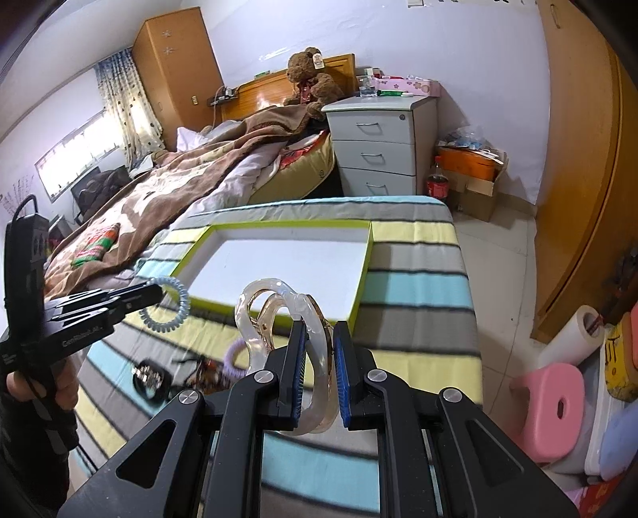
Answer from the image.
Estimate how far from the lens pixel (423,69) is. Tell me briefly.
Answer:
Approximately 862 mm.
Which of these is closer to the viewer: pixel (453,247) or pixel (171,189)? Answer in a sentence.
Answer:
Pixel (453,247) is nearer the lens.
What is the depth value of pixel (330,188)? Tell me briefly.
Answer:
Estimated at 1236 mm.
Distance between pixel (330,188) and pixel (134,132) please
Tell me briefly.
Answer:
roughly 2400 mm
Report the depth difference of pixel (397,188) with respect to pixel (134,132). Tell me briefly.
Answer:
Just about -807 mm.
